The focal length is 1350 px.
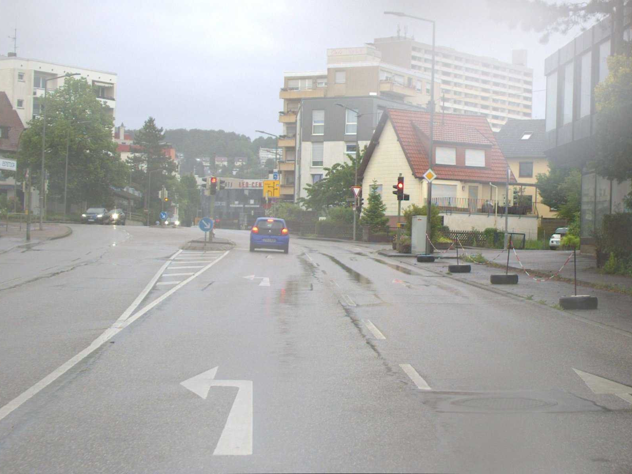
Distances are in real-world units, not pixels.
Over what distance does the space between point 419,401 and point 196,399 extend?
180cm

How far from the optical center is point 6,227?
61.2m

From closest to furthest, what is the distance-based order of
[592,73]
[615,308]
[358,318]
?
[358,318]
[615,308]
[592,73]

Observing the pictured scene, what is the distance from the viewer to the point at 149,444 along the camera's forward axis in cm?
885

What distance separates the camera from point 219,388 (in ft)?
38.3

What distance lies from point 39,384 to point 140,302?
10181 millimetres

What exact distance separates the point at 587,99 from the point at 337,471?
38.5 m

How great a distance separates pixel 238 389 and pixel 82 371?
178 cm

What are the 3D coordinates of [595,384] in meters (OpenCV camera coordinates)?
(2.53, 1.33, 12.21)

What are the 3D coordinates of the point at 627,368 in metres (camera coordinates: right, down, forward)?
(3.14, 1.31, 13.61)

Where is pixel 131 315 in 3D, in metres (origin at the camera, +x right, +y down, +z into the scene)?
(-2.63, 1.10, 19.33)

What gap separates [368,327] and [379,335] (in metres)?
0.88

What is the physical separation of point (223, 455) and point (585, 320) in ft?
39.9

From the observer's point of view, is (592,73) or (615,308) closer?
(615,308)

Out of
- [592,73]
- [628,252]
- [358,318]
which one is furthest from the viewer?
[592,73]

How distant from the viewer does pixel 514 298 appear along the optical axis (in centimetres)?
2513

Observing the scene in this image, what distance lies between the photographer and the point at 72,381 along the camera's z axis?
12021mm

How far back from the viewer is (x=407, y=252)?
53.1 m

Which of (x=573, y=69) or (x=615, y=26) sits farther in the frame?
(x=573, y=69)

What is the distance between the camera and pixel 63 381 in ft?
39.9

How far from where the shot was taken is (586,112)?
4494 cm

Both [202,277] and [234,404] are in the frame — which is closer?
[234,404]

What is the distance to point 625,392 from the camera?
38.0 ft
